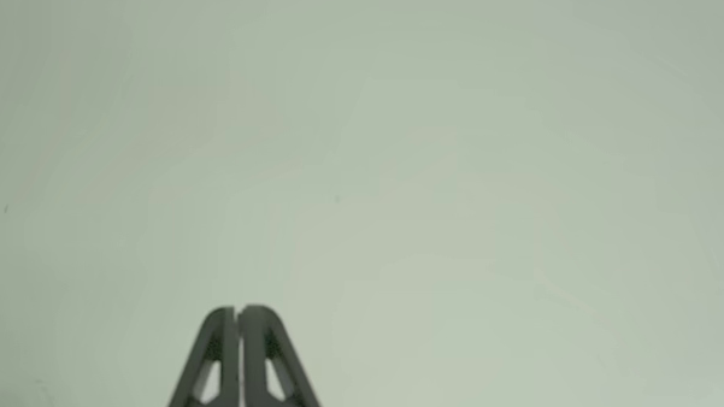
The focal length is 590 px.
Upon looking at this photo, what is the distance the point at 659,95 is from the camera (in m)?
0.768

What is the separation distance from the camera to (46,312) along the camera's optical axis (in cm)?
72.2

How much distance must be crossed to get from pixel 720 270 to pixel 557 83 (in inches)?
14.08

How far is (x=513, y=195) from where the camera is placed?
783mm

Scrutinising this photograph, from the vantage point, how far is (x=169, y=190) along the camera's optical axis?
698mm

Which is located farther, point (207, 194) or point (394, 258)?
point (394, 258)

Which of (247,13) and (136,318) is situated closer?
(247,13)

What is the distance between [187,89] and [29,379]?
485mm

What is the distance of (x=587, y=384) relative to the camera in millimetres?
907

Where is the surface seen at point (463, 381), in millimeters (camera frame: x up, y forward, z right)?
(-257, 875, 144)

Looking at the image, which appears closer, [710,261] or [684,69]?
[684,69]

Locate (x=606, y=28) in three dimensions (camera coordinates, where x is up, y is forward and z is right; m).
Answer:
(0.186, 0.729, 0.256)

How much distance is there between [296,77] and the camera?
0.682m

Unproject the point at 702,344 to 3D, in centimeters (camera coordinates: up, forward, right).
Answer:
(-20.1, 91.1, 46.7)

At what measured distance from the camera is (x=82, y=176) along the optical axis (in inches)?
26.38

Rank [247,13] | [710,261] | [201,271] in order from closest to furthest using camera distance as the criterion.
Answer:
[247,13], [201,271], [710,261]

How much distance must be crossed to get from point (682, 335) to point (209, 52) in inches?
29.25

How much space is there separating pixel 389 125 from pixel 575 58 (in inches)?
8.31

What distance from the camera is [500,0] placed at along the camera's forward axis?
697 millimetres

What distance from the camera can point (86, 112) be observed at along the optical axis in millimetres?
646

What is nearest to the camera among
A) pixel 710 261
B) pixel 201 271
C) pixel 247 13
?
pixel 247 13

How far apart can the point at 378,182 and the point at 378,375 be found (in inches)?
11.41

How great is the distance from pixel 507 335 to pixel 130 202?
54.2 centimetres
